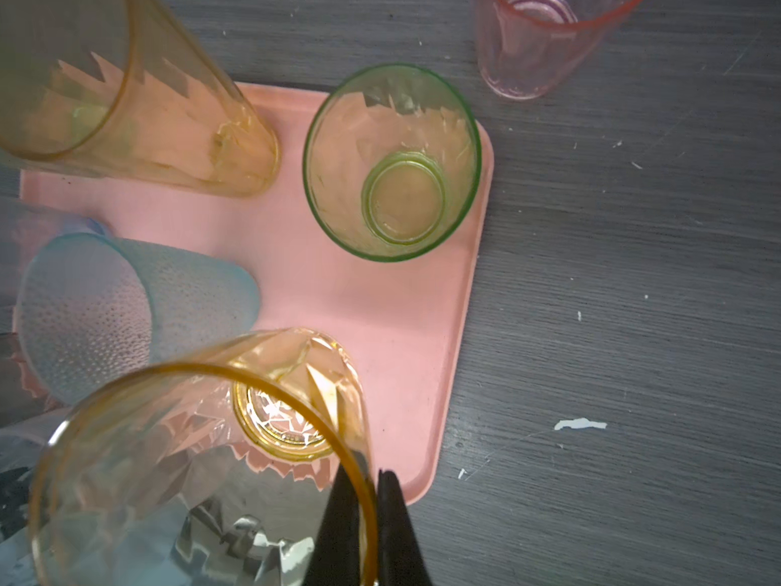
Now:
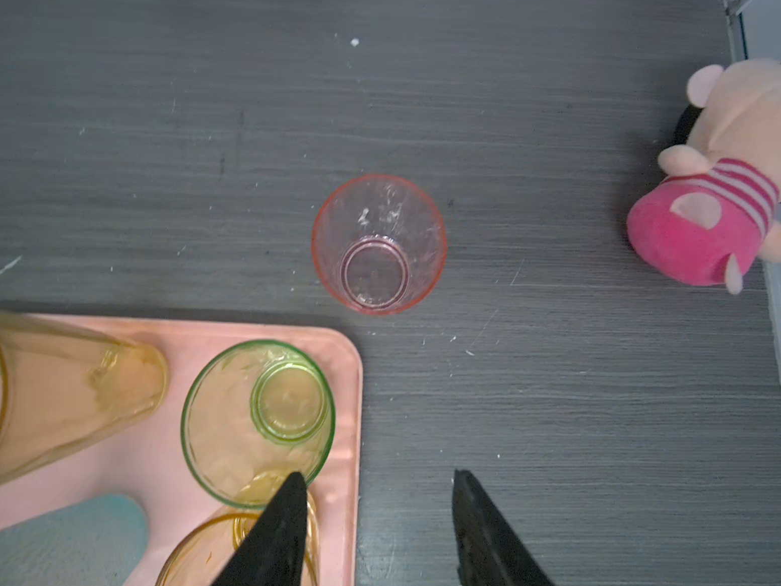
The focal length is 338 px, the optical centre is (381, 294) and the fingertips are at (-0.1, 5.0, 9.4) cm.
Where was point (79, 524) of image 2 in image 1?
[205, 266]
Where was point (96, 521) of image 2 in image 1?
[218, 269]
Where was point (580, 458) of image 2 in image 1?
[764, 318]
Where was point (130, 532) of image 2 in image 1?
[246, 293]
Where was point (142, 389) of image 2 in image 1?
[253, 168]
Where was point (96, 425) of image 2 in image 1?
[205, 172]
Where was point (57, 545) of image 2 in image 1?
[188, 267]
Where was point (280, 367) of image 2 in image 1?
[399, 161]
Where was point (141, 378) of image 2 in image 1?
[254, 160]
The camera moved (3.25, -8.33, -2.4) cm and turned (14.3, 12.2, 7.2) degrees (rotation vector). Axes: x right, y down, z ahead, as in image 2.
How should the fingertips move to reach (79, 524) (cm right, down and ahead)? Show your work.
Same point in image 1: (205, 266)
Lens distortion: small, but non-square pixels can throw off triangulation
Depth by eye ≈ 20.5 cm
Right of the camera ≈ -18.4 cm
Down from the camera ≈ 13.1 cm
From the fingertips = (right, down, depth) − fingertips = (-18.4, 13.1, 20.5) − (-0.1, 5.0, 9.4) = (-18.3, 8.1, 11.1) cm
Between the fingers? no
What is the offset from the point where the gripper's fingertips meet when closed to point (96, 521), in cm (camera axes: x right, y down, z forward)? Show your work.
Same point in image 1: (218, 269)
Lens distortion: small, but non-square pixels can throw off triangulation
Depth by eye ≈ 21.6 cm
Right of the camera ≈ -18.2 cm
Down from the camera ≈ 13.7 cm
From the fingertips = (right, down, depth) − fingertips = (-18.2, 13.7, 21.6) − (-0.1, 5.0, 9.4) = (-18.1, 8.7, 12.2) cm
Between the fingers? no
